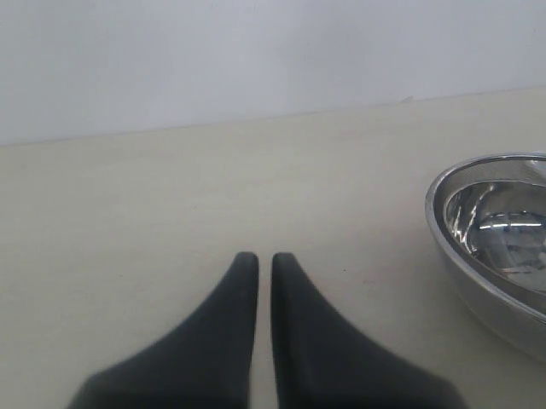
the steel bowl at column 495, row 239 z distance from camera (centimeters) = 35.5
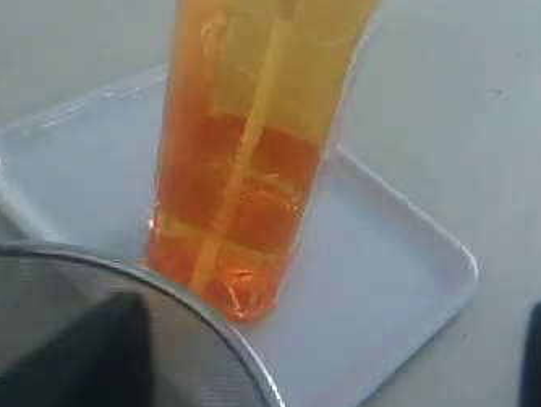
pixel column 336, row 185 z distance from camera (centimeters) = 52.1
